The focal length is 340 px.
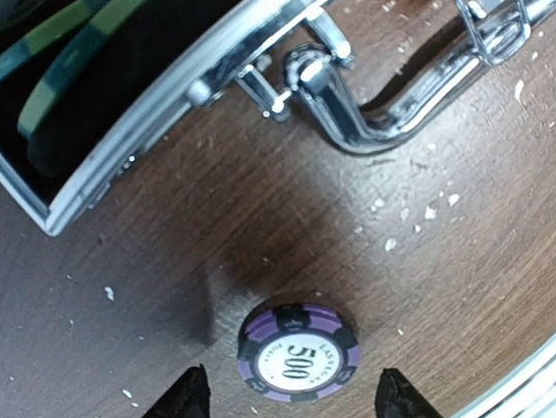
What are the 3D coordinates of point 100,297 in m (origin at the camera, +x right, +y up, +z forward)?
(-0.058, -0.029, 0.099)

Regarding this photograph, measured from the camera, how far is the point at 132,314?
0.101m

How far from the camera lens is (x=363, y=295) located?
101mm

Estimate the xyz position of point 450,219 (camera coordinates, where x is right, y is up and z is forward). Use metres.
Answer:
(0.052, -0.003, 0.094)

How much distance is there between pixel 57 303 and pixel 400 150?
0.121m

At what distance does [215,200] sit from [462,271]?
0.081 metres

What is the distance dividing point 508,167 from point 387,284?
2.10 inches

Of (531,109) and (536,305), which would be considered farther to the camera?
(536,305)

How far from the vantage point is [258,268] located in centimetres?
9.7

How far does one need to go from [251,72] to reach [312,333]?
76 mm

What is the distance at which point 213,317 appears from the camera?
0.102 meters

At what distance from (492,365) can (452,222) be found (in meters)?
0.080

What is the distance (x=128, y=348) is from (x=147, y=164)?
0.219 feet

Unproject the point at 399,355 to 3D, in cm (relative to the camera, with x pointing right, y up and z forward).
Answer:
(4.4, -5.3, 11.2)

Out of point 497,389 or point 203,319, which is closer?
point 203,319

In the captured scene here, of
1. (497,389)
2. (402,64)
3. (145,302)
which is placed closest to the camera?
(402,64)

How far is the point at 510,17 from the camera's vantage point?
61 millimetres

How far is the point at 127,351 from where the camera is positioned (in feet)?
0.351

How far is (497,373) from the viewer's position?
0.400 ft

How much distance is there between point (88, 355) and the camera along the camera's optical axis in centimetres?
10.8

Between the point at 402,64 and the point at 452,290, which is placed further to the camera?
the point at 452,290

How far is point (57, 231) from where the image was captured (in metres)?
0.056

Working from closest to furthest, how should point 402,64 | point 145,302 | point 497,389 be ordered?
point 402,64 < point 145,302 < point 497,389
